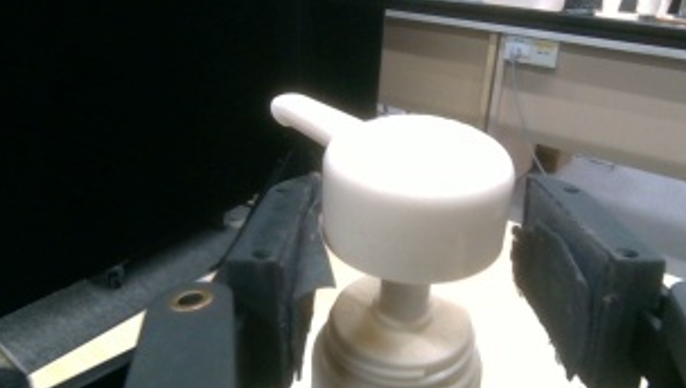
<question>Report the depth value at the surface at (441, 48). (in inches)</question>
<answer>67.2</answer>
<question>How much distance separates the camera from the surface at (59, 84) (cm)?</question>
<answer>111.1</answer>
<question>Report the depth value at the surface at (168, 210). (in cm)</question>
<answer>144.5</answer>
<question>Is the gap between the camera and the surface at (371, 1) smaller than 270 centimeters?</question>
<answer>Yes</answer>
